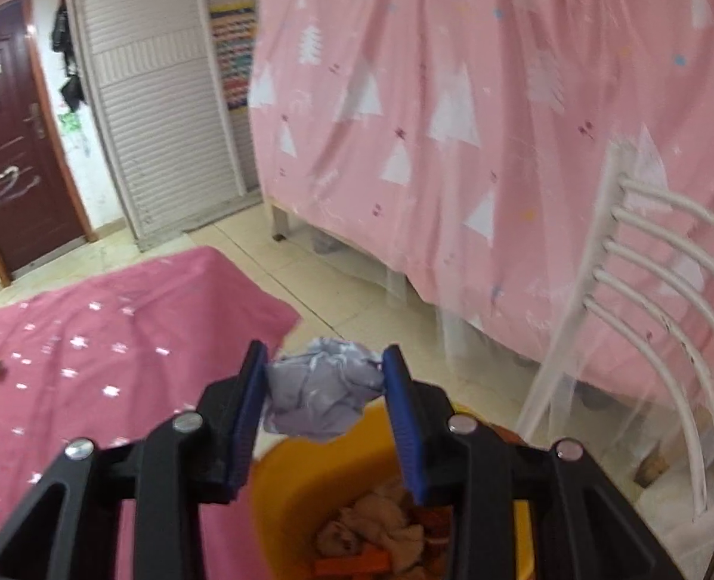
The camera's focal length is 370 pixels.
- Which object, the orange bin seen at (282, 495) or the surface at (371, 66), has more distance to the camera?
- the surface at (371, 66)
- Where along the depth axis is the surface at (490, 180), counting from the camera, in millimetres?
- 834 millimetres
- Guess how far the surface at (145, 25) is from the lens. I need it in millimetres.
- 1352 millimetres
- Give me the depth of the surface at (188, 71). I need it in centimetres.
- 165.3 centimetres
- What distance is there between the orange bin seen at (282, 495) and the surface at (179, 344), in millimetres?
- 175 millimetres
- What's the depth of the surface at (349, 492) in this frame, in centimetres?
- 39.0 centimetres
